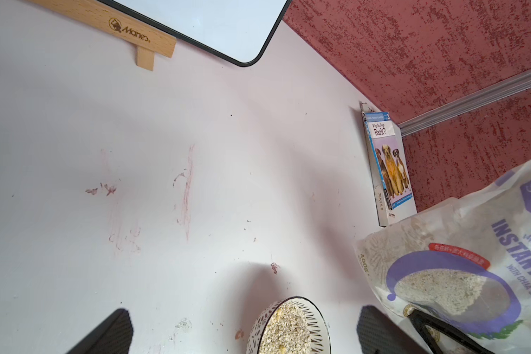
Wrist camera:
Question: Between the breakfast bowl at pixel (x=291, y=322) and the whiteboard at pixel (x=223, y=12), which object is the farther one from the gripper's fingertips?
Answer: The whiteboard.

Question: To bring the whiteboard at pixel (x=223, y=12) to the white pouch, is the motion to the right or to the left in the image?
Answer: Right.

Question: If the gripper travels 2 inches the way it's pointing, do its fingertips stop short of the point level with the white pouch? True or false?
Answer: True.

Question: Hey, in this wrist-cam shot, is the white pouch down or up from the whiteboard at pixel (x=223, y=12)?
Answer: Down.

